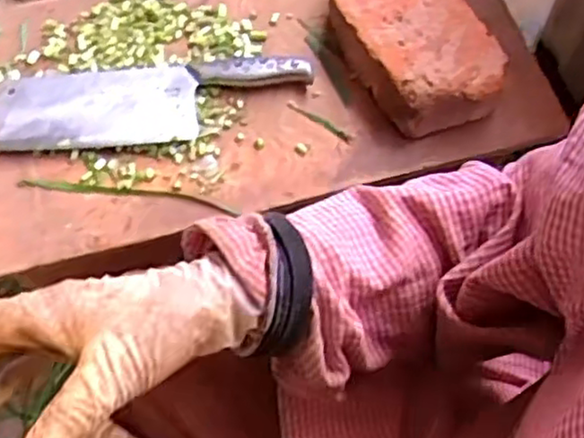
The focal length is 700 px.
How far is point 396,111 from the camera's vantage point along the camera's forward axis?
672mm

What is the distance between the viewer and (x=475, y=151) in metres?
0.678

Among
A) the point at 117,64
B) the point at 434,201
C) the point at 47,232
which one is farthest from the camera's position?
the point at 117,64

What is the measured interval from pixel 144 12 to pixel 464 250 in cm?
49.7

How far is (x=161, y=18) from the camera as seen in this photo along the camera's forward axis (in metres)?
0.732

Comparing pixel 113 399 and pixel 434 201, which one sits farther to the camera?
pixel 434 201

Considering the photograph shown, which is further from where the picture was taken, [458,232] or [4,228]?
[4,228]

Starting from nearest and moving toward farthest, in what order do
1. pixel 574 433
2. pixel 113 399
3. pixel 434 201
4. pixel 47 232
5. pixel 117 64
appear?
1. pixel 574 433
2. pixel 113 399
3. pixel 434 201
4. pixel 47 232
5. pixel 117 64

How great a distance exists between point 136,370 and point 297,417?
0.517 ft

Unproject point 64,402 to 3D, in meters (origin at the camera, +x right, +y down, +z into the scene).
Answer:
(-0.094, 0.076, 0.292)

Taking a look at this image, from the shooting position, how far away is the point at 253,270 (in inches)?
13.15

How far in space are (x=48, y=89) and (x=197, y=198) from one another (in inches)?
7.57

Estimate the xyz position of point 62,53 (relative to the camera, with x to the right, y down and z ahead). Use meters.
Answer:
(-0.239, -0.173, 0.722)

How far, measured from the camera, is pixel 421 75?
64.3 cm

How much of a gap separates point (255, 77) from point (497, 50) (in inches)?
9.21

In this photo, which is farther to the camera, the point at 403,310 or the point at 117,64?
the point at 117,64

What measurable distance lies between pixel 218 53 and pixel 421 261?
16.56 inches

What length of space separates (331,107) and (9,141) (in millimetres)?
312

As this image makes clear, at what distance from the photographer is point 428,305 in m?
0.380

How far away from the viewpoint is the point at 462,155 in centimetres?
67.6

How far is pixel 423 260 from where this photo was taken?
37.0 centimetres

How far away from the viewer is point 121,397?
30.2cm

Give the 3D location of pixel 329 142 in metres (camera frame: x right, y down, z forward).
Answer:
(0.037, -0.075, 0.680)
